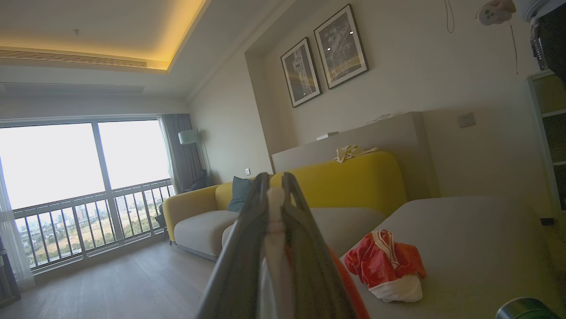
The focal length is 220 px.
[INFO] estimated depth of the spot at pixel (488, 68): 49.4 in.
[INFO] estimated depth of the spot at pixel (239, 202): 83.9 in.
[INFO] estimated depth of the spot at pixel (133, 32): 84.2 in.
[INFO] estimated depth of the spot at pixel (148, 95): 126.2 in.
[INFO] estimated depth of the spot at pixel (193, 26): 84.5 in.
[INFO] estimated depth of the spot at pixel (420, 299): 17.9 in.
